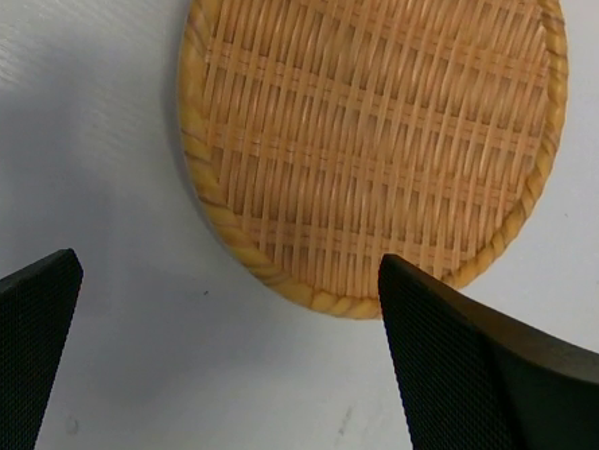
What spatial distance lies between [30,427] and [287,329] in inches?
4.87

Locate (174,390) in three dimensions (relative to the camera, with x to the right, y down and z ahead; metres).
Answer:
(-0.050, 0.065, 0.207)

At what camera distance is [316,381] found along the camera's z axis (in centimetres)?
23.8

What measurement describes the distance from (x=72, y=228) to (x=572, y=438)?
0.16 m

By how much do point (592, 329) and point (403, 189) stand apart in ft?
0.58

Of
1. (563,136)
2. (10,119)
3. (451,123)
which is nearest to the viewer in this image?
(10,119)

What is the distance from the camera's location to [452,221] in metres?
0.24

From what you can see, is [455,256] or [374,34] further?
[455,256]

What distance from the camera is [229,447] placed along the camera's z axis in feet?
0.74

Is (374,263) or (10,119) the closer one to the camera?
(10,119)

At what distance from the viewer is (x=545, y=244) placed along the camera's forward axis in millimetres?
288

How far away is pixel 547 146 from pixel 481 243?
0.175ft

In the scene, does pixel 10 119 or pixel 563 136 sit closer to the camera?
pixel 10 119

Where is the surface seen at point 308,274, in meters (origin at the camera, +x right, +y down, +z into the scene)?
(0.003, 0.019, 0.204)

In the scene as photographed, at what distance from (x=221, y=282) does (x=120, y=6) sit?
107 millimetres

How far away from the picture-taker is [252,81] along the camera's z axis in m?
0.18

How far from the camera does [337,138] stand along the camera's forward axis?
207mm

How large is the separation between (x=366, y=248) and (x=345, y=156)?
3.9 cm

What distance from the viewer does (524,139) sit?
0.24m

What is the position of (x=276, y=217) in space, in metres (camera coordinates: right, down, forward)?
(-0.009, -0.003, 0.195)

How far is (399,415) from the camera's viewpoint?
265mm

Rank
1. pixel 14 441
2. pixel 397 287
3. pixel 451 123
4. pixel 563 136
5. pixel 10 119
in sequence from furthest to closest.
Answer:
pixel 563 136 > pixel 451 123 > pixel 10 119 > pixel 397 287 > pixel 14 441

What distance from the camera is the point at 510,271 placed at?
280mm
